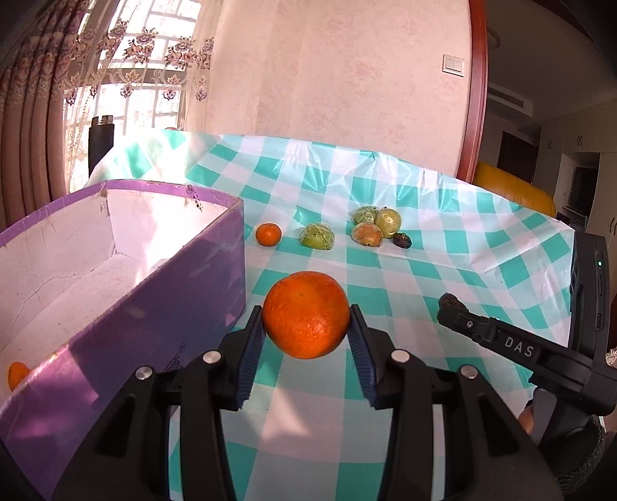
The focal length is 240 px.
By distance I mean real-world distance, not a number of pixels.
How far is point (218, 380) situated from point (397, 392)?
0.06 meters

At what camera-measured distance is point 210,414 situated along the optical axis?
4.8 centimetres

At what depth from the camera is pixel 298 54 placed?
83.2 cm

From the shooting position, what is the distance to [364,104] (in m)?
0.82

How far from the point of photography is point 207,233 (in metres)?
0.14

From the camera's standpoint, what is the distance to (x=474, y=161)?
67.9 centimetres

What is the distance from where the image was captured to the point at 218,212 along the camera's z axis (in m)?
0.21

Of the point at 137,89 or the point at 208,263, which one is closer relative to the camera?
the point at 208,263

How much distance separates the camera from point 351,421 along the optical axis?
146 millimetres

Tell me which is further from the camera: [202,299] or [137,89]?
[137,89]

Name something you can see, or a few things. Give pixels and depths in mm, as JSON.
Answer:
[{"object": "checkered counter", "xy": [444, 247], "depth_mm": 450}, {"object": "purple box", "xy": [127, 308], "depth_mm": 77}, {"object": "small mandarin", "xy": [268, 234], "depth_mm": 365}]

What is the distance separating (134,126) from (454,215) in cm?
138.2

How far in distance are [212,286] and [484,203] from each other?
0.62 meters

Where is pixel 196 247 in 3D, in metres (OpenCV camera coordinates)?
(-0.064, -0.003, 0.126)

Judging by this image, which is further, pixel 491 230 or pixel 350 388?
pixel 491 230

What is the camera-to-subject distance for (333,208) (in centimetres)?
51.0

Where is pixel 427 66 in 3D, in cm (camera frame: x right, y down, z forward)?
(46.9, -73.4, 62.3)

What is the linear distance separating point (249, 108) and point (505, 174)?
1526 mm
